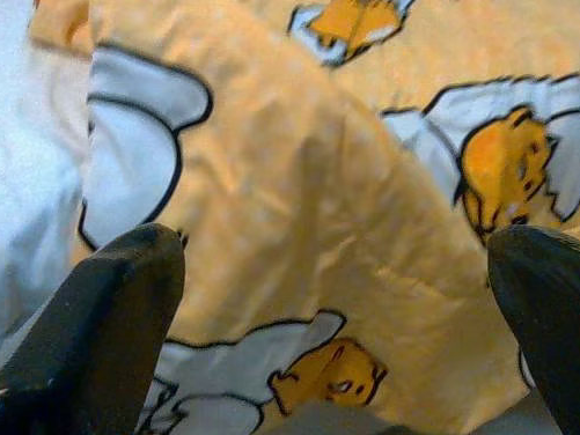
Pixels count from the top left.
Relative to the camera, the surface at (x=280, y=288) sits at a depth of 382 millimeters.
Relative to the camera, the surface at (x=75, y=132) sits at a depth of 382 millimeters.
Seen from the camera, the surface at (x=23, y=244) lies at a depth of 329 millimeters.
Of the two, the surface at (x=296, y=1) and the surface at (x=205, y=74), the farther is the surface at (x=296, y=1).
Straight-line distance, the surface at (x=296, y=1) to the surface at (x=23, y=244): 410 millimeters.
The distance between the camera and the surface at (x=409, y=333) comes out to 424 millimeters.
